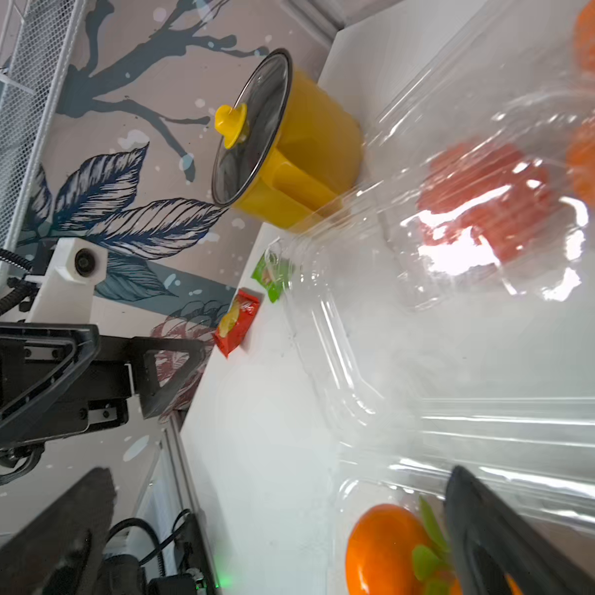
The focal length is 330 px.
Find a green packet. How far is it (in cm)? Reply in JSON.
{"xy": [271, 273], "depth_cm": 47.8}
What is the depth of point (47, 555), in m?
0.069
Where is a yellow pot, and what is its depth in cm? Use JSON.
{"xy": [291, 147], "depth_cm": 32.5}
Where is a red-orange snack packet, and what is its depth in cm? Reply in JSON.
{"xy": [235, 321], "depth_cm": 50.4}
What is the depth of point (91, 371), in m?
0.259
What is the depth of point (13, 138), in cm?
41.9
